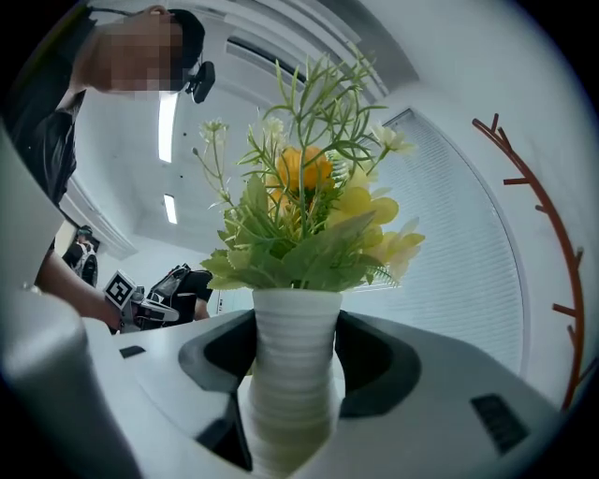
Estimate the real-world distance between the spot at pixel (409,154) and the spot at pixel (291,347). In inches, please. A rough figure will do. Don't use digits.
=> forty inches
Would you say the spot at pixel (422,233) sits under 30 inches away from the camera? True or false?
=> true
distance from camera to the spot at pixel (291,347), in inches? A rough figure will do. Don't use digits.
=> three inches
